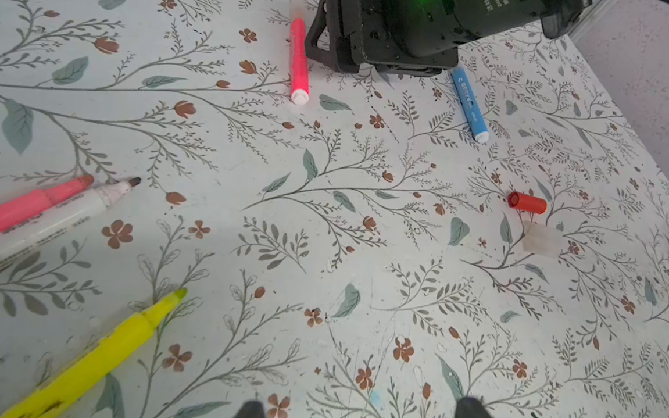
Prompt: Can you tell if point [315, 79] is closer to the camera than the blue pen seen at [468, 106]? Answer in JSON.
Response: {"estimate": true}

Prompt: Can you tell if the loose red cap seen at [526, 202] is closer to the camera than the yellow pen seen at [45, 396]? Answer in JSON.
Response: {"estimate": false}

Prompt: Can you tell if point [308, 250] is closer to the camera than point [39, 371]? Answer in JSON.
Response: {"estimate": false}

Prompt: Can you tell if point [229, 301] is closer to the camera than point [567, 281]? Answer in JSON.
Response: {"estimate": true}

